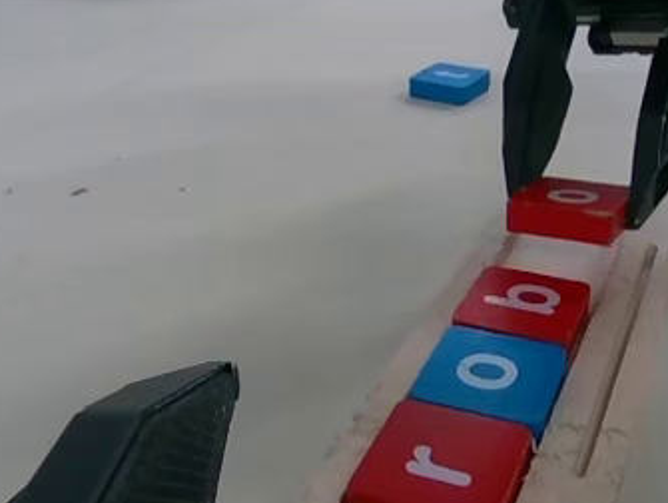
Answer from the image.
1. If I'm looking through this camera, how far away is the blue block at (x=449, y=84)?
The blue block at (x=449, y=84) sits about 0.369 m away.
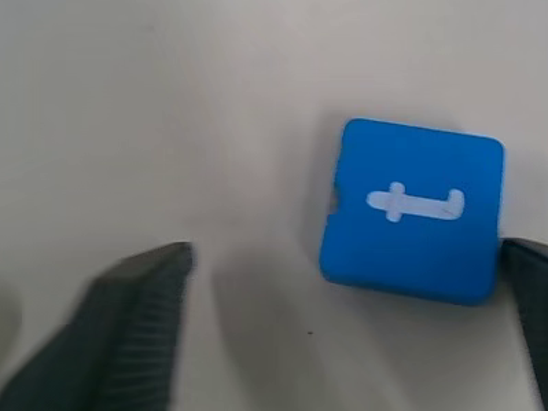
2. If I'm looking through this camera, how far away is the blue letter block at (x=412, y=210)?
The blue letter block at (x=412, y=210) sits about 0.099 m away.
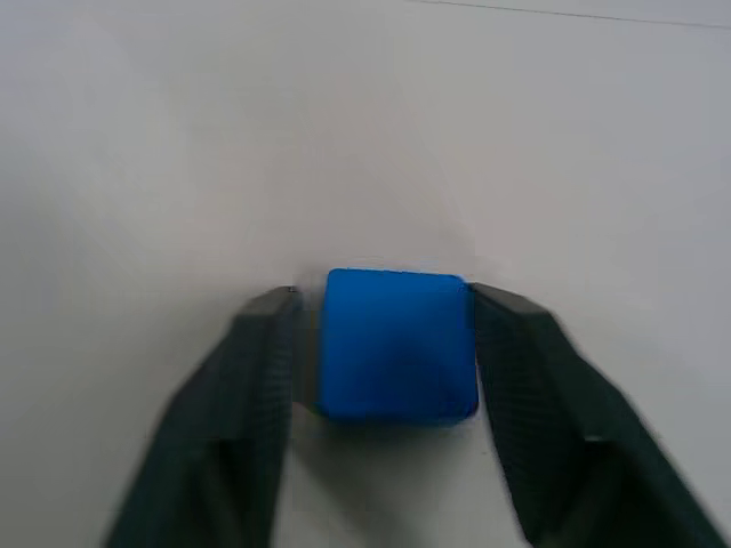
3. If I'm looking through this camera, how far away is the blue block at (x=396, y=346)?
The blue block at (x=396, y=346) sits about 0.089 m away.
